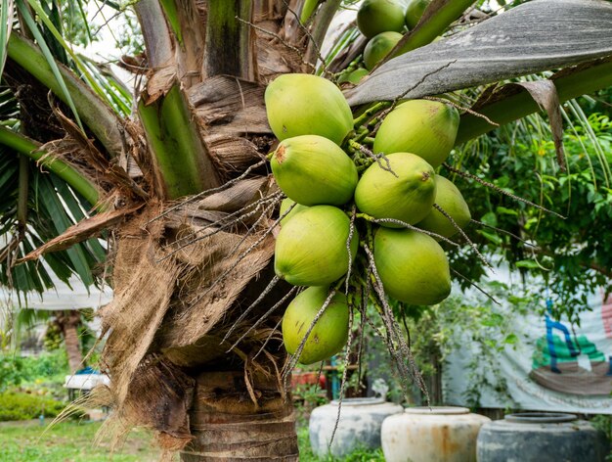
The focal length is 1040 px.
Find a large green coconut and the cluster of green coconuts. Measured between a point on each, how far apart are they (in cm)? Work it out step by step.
Large green coconut: at (314, 170), depth ≈ 233.6 cm
Cluster of green coconuts: at (363, 189), depth ≈ 236.5 cm
Gap across the image ≈ 11.9 cm
Depth gap = 236.5 - 233.6 = 2.9 cm
Total distance = √(gap across the image² + depth gap²) = √(11.9² + 2.9²) = 12.2 cm
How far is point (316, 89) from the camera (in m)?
2.487
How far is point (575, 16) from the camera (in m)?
2.432
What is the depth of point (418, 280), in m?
2.361
